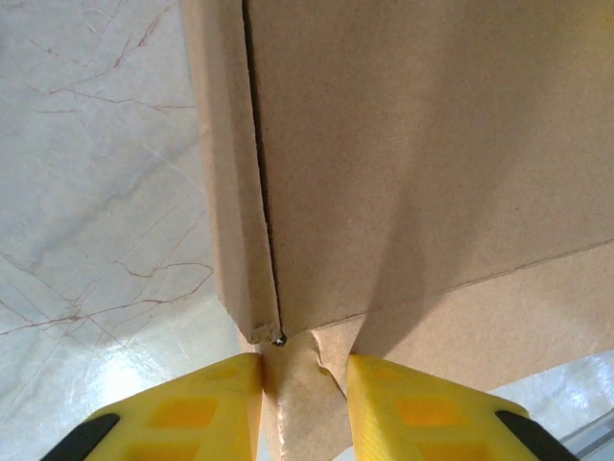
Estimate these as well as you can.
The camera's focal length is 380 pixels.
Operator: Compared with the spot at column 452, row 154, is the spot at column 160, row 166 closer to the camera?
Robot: no
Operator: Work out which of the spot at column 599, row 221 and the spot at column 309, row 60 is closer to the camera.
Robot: the spot at column 309, row 60
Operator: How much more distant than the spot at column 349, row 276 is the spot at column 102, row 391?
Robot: 1.2 inches
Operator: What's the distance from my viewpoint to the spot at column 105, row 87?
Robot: 3.9 inches
